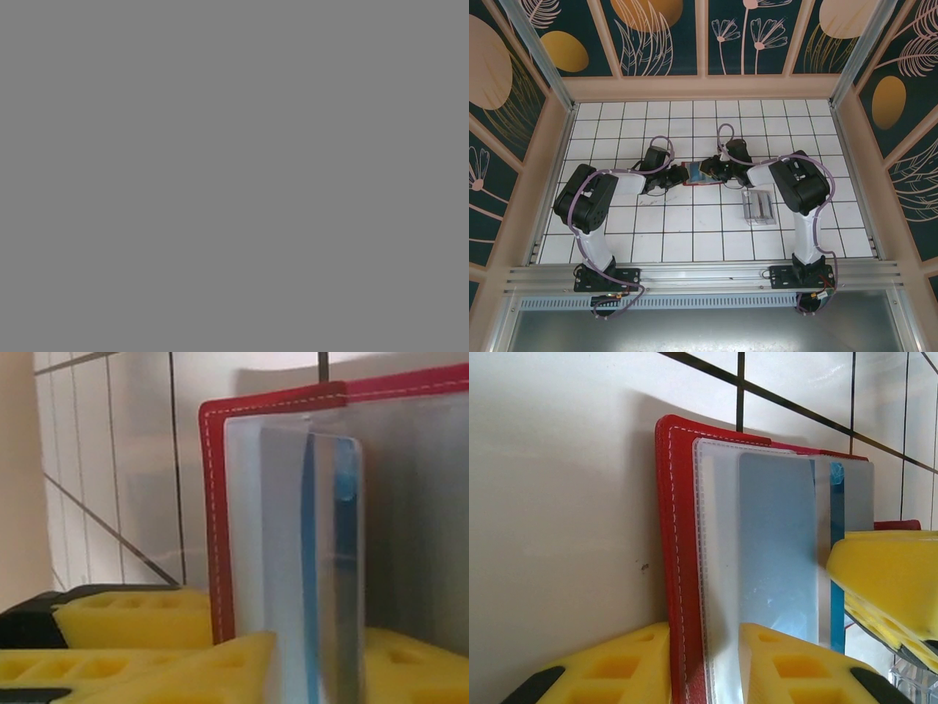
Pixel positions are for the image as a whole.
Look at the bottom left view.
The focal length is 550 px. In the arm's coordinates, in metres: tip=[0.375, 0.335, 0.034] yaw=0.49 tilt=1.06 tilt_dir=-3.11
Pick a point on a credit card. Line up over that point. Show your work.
Credit card: pixel (335, 534)
Spot straight below the gripper: (343, 650)
Offset right in the picture ~ -0.004 m
Offset up in the picture ~ 0.020 m
Picture right, in the arm's axes = (cos(yaw), sin(yaw)) = (cos(0.49), sin(0.49)) = (0.882, 0.471)
Picture up, in the arm's axes = (-sin(yaw), cos(yaw)) = (-0.471, 0.882)
Move = offset right * picture right + offset up * picture up = -0.004 * (0.882, 0.471) + 0.020 * (-0.471, 0.882) = (-0.013, 0.016) m
New position = tip + move = (0.375, 0.335) + (-0.013, 0.016) = (0.362, 0.351) m
Length of the move = sqrt((-0.013)**2 + 0.016**2) = 0.021 m
Lined up already (within 0.02 m)? 0.021 >= 0.02, so no
